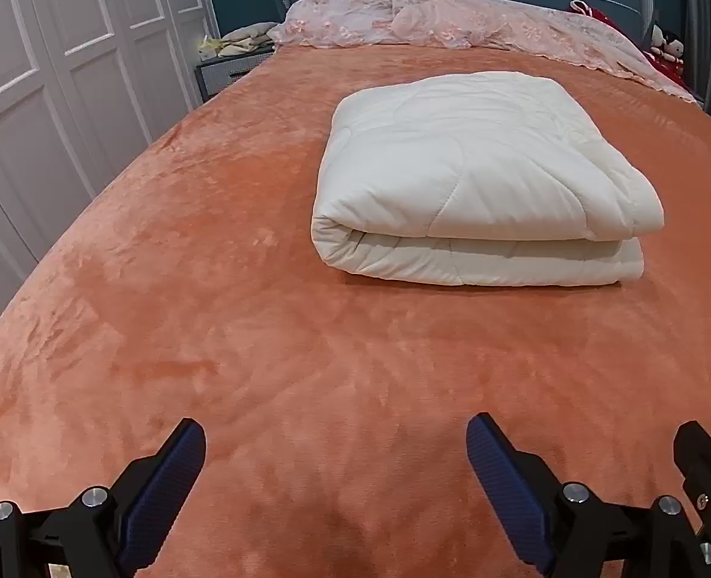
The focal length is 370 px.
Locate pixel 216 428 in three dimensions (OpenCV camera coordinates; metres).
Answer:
(-0.082, 0.082, 0.198)

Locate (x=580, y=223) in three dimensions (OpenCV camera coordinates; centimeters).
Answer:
(14.3, -4.4, 20.3)

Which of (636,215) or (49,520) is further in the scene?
(636,215)

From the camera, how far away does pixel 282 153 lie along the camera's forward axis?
458mm

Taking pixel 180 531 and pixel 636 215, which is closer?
pixel 180 531

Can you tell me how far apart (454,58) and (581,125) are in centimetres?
84.7

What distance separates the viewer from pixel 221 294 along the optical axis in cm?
27.9

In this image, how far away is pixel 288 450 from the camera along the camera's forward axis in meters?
0.188

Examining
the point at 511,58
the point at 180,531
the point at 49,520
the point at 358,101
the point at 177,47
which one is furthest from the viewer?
the point at 177,47

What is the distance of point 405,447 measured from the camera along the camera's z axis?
7.29 inches

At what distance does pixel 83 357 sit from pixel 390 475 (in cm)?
24.6

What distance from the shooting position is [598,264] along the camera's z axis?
0.779 ft

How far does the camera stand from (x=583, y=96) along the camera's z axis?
0.666 meters

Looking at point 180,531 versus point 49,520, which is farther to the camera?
point 180,531

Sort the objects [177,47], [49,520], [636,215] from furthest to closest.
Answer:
[177,47] > [636,215] > [49,520]

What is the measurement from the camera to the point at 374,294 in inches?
10.58

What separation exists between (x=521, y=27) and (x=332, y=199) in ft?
4.541

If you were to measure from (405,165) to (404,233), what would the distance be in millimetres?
43

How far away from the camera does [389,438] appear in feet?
0.624

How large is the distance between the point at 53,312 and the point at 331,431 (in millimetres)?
299

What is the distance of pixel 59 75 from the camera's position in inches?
29.21

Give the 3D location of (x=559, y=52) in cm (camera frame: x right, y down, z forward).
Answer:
(76.7, -89.0, 101.7)

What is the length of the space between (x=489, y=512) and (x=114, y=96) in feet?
5.074
